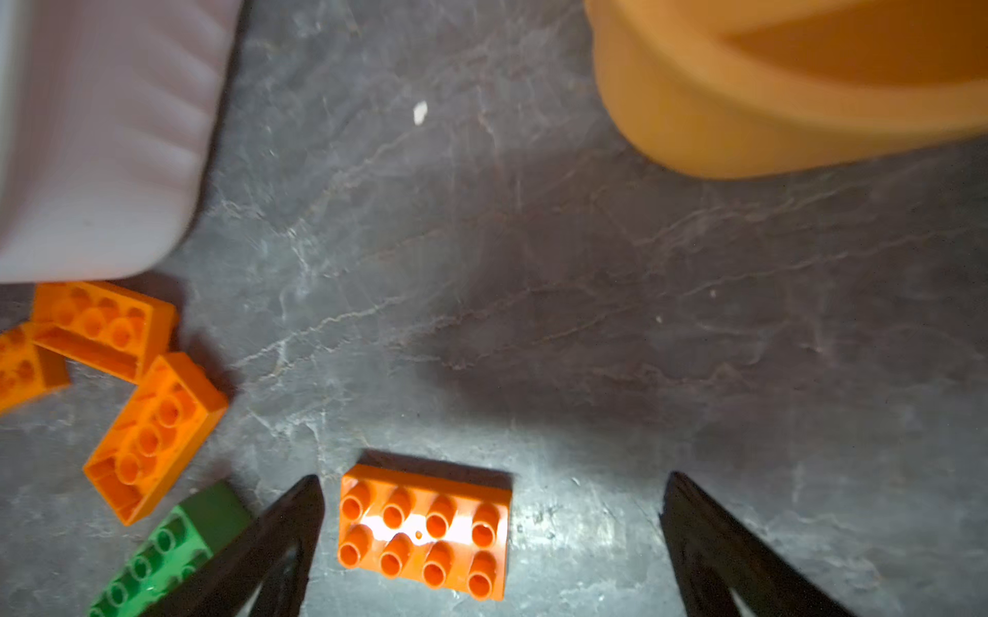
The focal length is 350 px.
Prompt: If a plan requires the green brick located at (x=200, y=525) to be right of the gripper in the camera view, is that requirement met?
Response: No

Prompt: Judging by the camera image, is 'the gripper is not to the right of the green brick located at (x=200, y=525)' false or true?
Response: False

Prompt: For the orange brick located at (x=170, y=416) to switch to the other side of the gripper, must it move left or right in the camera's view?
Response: Right

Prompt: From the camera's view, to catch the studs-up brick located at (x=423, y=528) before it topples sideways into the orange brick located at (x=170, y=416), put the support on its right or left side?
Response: Left

